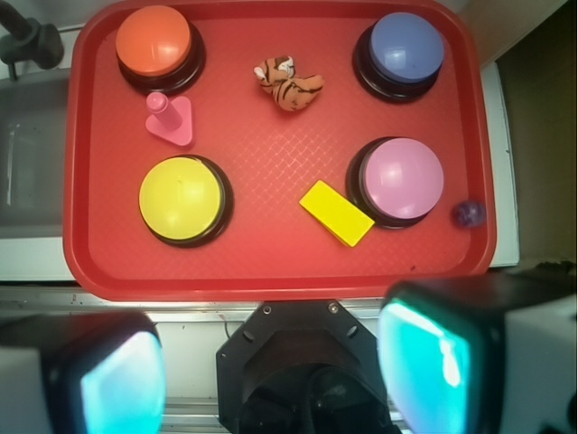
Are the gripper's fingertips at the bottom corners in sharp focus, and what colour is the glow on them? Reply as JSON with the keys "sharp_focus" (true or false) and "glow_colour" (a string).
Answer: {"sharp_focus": false, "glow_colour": "light blue"}
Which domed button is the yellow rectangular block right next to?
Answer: The yellow block is right next to the pink domed button.
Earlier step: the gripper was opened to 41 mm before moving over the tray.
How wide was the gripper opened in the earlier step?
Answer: The gripper was opened to 41 mm.
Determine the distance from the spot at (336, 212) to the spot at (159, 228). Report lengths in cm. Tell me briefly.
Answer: About 15.4 centimeters, straight-line.
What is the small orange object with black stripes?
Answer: It looks like a small toy tiger.
